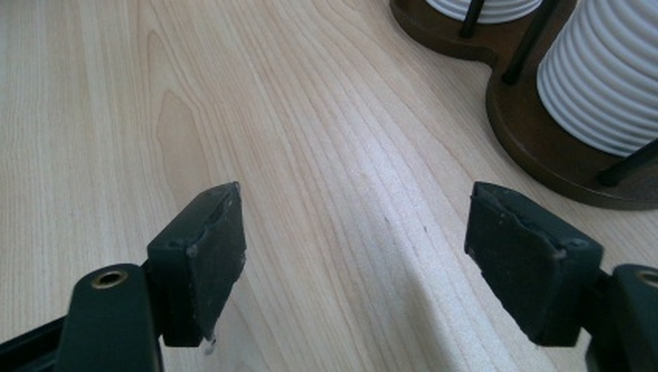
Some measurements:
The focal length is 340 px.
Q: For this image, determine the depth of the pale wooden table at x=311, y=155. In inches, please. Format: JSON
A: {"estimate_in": 6.9}
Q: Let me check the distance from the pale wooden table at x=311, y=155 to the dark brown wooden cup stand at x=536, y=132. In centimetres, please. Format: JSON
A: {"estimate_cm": 10.8}
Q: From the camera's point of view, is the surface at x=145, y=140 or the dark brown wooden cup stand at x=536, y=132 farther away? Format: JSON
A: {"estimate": "surface at x=145, y=140"}
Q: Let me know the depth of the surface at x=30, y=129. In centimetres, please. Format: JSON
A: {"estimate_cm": 19.9}
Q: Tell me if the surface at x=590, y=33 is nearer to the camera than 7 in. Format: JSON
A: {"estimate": true}
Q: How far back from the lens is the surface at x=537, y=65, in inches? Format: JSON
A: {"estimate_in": 6.7}
